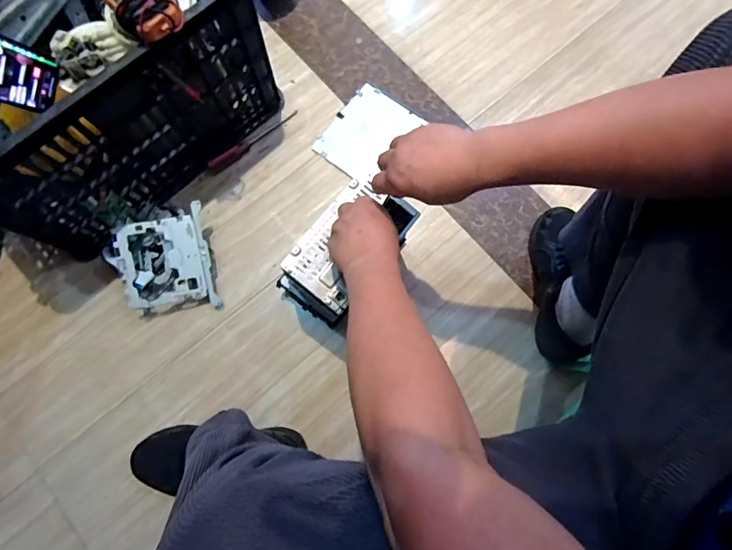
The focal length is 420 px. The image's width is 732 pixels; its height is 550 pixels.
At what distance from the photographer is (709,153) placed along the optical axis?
307 millimetres

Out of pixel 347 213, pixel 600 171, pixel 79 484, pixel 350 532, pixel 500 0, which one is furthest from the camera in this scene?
pixel 500 0

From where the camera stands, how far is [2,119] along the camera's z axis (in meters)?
0.578

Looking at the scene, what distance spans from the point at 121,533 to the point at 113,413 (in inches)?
7.38

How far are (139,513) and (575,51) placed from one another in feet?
3.821

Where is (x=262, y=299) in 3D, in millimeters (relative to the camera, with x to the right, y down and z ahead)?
(-182, 44, 745)

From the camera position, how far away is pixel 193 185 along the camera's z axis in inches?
31.69

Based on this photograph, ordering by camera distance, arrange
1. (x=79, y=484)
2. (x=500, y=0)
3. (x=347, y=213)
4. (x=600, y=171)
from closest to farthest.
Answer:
(x=600, y=171) < (x=347, y=213) < (x=79, y=484) < (x=500, y=0)

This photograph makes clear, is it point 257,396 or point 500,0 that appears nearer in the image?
point 257,396

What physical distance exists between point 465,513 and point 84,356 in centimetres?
77.5

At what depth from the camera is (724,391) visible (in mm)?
337

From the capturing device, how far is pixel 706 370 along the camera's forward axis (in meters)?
0.349

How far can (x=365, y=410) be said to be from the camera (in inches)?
11.46

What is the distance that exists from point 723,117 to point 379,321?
0.281 meters

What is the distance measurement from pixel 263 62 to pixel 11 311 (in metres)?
0.630

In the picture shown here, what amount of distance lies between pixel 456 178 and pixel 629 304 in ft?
0.662

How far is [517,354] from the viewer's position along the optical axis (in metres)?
0.711

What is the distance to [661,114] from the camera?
31.4 centimetres

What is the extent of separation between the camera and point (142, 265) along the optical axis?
734 mm

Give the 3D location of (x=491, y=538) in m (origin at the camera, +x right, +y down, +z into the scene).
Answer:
(0.058, 0.122, 0.195)

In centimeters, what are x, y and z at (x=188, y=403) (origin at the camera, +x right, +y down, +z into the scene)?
(-30.5, 22.0, 72.2)

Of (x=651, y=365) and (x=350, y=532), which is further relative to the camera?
(x=651, y=365)

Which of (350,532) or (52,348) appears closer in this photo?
(350,532)
